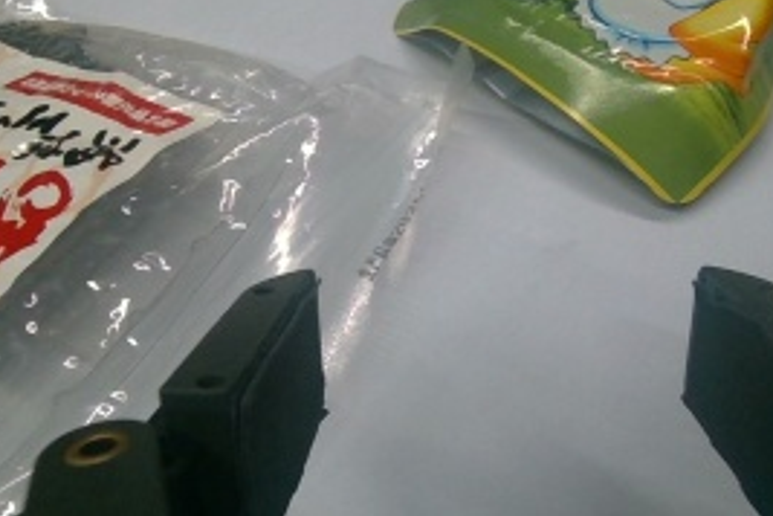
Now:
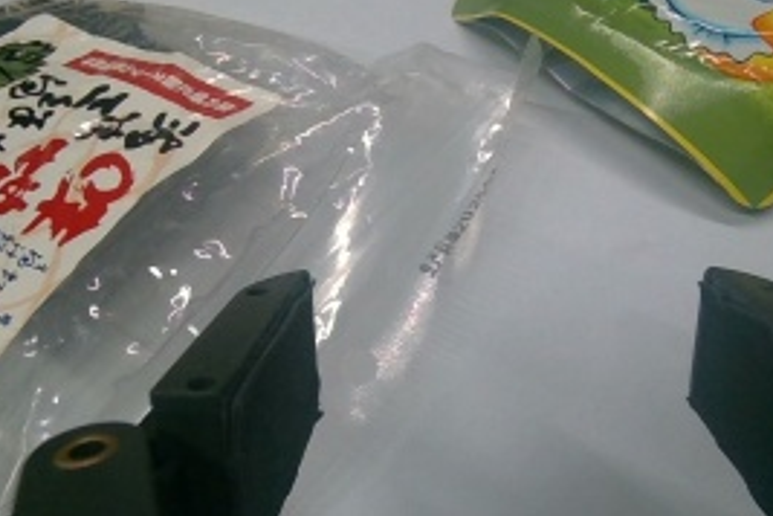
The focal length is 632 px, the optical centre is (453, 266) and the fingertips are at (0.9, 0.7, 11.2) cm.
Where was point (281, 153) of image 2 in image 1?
[221, 165]
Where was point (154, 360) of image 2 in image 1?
[96, 373]
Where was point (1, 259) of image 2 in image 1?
out of view
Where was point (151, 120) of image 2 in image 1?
[91, 138]
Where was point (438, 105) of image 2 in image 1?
[376, 115]
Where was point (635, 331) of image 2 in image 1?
[567, 327]
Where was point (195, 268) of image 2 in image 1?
[134, 280]
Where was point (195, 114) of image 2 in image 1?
[135, 131]
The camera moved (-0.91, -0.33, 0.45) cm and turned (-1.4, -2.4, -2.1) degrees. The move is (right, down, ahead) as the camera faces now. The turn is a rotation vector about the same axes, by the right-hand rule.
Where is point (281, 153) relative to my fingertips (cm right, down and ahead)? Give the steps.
In image 1: (221, 165)
Lens distortion: small
Without the rotation = (221, 165) rotated by (1.4, 2.4, 2.1) degrees = (254, 143)
Shift in x = 254 - 281 = -27 px
Pixels from centre = 254 - 453 = -199 px
Depth = (focal length × move right - pixels from centre × move ahead) / shift = (632 × (-0.91) - (-199) × 0.45) / (-27) = (-575.12 - (-89.55)) / (-27) = -485.57 / (-27) = 18.0 cm
Right of the camera = (x - centre x) × depth / focal length = (281 - 453) × 18.0 / 632 = -4.9 cm
Down from the camera = (y - centre y) × depth / focal length = (153 - 266) × 18.0 / 632 = -3.2 cm
From the fingertips = (right, down, depth) - fingertips = (-4.9, -3.2, 18.0) - (0.9, 0.7, 11.2) = (-5.8, -3.9, 6.8) cm
Between the fingers? no
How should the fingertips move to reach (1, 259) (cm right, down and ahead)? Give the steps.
In image 1: out of view, so can't triangulate
Estimated depth ≈ 15.6 cm
Right of the camera = (x - centre x) × depth / focal length = (1 - 453) × 15.6 / 632 = -11.2 cm
Down from the camera = (y - centre y) × depth / focal length = (259 - 266) × 15.6 / 632 = -0.2 cm
From the fingertips = (right, down, depth) - fingertips = (-11.2, -0.2, 15.6) - (0.9, 0.7, 11.2) = (-12.1, -0.9, 4.4) cm
Between the fingers? no
